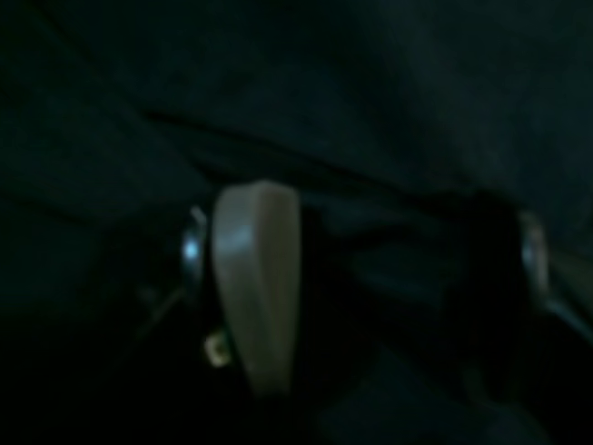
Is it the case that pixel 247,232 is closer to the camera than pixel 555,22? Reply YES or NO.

YES

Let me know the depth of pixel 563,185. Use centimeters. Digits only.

10.8

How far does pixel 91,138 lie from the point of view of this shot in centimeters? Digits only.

11.1

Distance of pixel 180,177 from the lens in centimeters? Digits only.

11.0

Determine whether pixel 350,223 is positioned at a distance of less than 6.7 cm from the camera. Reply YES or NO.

NO

